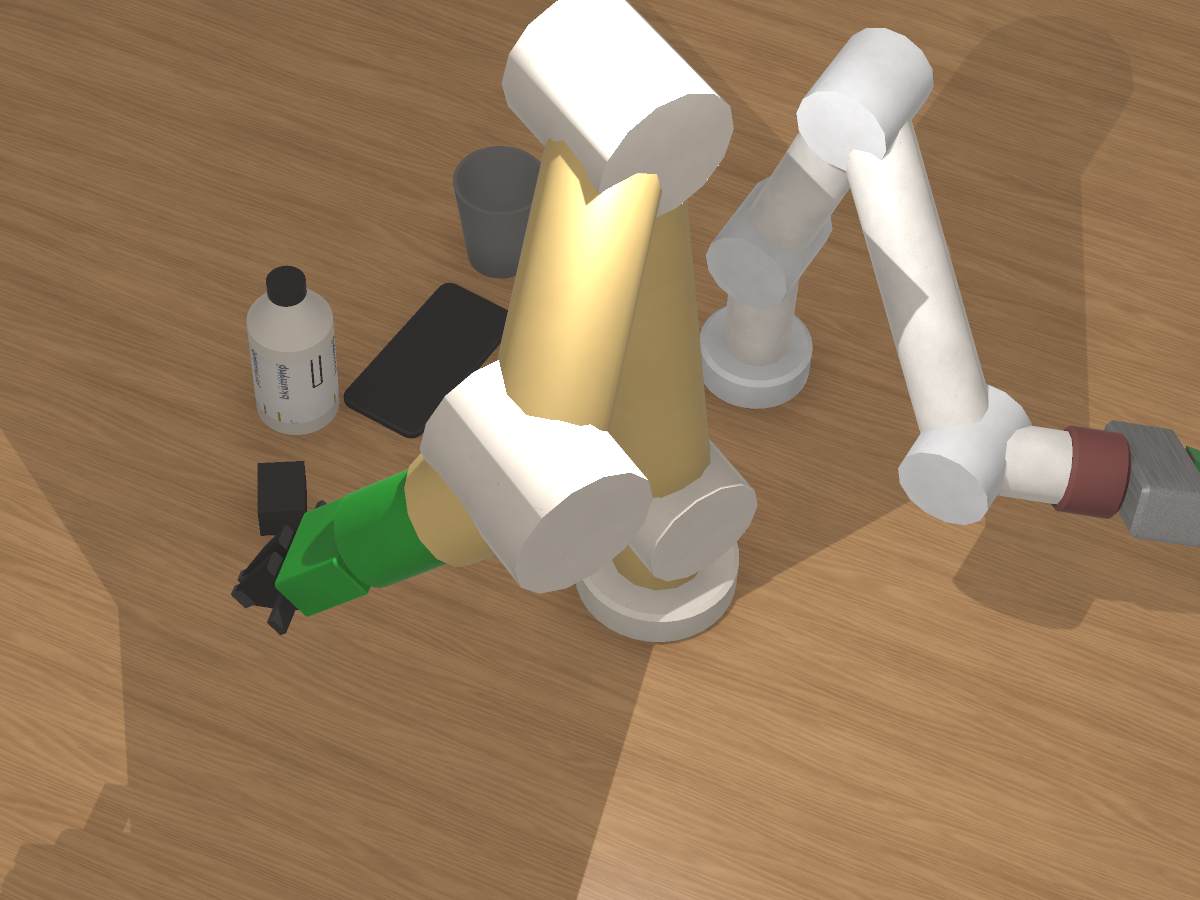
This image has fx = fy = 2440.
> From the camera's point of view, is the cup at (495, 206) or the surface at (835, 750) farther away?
The cup at (495, 206).
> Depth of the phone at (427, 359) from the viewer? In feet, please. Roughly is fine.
6 feet.
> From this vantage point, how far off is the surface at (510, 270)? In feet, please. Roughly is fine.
7 feet.
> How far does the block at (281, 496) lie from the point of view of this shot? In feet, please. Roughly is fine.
6 feet.
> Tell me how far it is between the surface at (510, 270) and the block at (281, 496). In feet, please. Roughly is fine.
1 foot.
